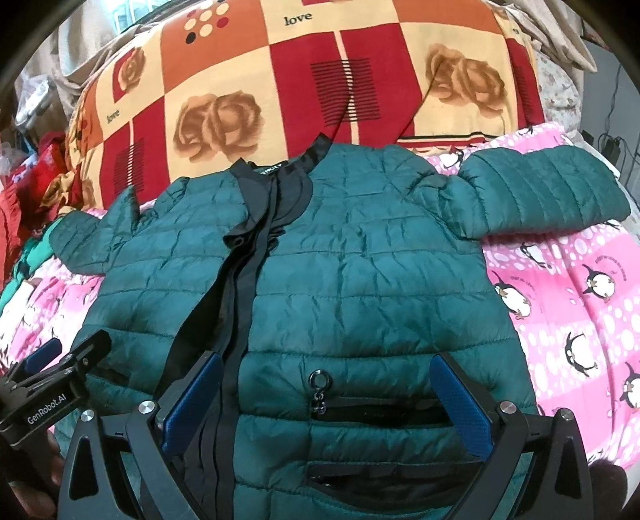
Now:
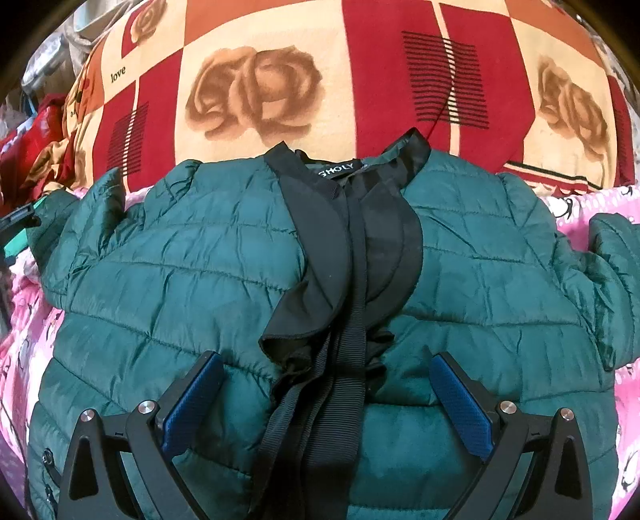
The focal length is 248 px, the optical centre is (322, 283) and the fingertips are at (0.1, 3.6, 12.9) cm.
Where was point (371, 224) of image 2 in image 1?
[283, 192]
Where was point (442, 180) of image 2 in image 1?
[335, 160]
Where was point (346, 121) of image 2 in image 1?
[279, 137]
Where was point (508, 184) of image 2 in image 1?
[385, 151]
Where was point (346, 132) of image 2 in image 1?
[280, 145]
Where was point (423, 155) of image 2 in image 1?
[325, 148]
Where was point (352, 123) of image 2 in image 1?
[283, 138]
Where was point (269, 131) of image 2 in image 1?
[232, 152]
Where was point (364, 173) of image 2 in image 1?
[286, 167]
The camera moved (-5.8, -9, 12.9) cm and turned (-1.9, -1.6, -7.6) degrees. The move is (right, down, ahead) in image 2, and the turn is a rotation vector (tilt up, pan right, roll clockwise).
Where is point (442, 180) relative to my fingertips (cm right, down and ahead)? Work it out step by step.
Same point in image 1: (335, 160)
Lens distortion: too large to triangulate
Depth by eye ~ 19.5 cm
Right of the camera ~ 11.0 cm
Down from the camera ~ -9.5 cm
Offset = (right, down, depth) - fingertips = (11.0, -9.5, 19.5) - (0.1, 3.6, 12.9) = (10.9, -13.1, 6.6) cm
If I closed now, would that point be between the fingertips? no
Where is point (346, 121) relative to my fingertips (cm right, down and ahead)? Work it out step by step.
Same point in image 1: (279, 137)
Lens distortion: too large to triangulate
Depth by eye ~ 24.3 cm
Right of the camera ~ 2.8 cm
Down from the camera ~ -18.9 cm
Offset = (right, down, depth) - fingertips = (2.8, -18.9, 24.3) - (0.1, 3.6, 12.9) = (2.7, -22.5, 11.4) cm
If I closed now, would that point be between the fingertips? no
